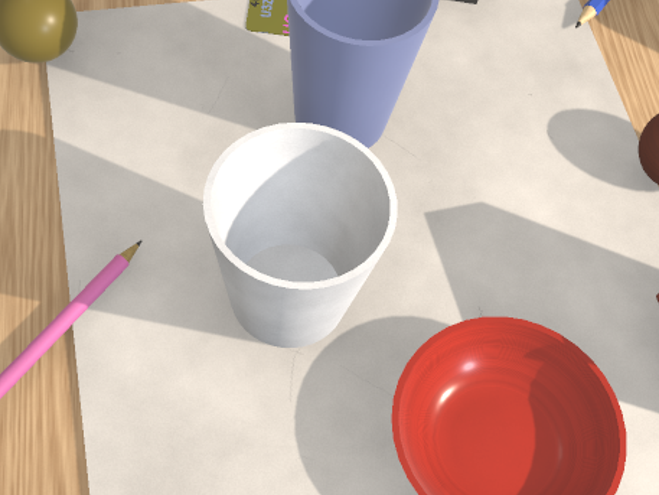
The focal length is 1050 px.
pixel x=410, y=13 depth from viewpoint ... 496mm.
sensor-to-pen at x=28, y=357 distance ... 463mm.
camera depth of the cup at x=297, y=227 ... 495mm.
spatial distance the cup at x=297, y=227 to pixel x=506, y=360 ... 115mm.
